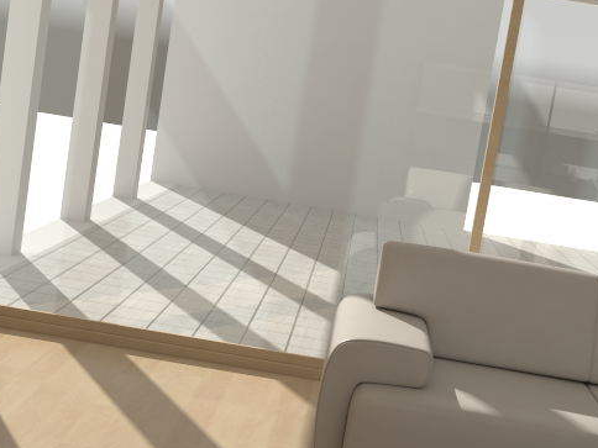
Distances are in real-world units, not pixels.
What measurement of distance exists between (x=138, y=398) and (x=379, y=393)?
1295 millimetres

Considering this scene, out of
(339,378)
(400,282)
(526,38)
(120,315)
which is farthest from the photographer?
(120,315)

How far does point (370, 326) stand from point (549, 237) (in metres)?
1.50

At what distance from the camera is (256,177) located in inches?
208

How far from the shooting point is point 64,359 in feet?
16.6

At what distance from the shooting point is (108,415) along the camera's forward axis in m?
4.39

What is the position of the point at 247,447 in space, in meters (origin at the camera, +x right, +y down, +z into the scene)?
(-0.20, 0.87, 4.26)

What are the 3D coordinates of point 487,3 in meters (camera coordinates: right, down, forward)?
(0.88, -1.03, 5.11)

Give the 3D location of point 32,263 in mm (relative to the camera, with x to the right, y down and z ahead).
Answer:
(-1311, 195, 5418)

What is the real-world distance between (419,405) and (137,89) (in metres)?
2.30

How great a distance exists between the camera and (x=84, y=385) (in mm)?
4716

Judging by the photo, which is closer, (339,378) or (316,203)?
(339,378)

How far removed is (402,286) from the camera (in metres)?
4.39

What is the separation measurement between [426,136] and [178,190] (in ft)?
4.02

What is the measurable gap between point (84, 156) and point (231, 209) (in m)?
0.76

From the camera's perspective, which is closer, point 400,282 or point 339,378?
point 339,378

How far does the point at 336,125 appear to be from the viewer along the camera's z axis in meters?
5.23

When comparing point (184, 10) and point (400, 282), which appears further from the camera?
point (184, 10)

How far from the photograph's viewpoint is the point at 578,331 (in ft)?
14.2

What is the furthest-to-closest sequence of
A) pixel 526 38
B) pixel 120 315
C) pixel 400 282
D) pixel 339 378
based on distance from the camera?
pixel 120 315 > pixel 526 38 > pixel 400 282 > pixel 339 378

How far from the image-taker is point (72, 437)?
408 centimetres

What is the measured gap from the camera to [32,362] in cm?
494

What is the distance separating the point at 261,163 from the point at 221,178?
8.1 inches
